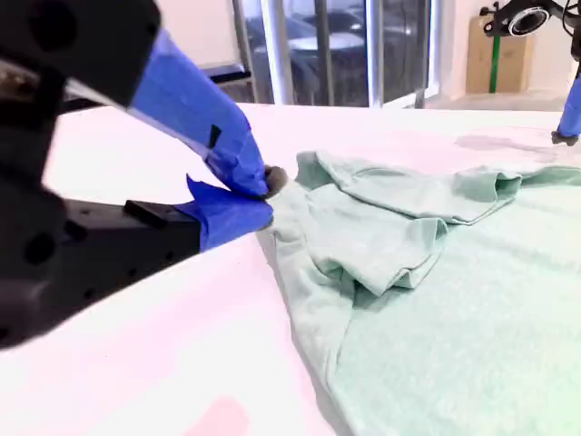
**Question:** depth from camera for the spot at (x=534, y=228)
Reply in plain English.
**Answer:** The camera is 7.9 inches from the spot at (x=534, y=228).

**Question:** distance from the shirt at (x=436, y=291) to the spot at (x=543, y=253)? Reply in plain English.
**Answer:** Roughly 2.3 inches.

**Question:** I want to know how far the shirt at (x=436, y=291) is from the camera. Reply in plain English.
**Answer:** Approximately 6.2 inches.

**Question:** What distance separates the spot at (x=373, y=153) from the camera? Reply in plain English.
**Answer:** The camera is 15.1 inches from the spot at (x=373, y=153).

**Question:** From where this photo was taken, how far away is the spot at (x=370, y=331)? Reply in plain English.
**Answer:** That's 5.4 inches.

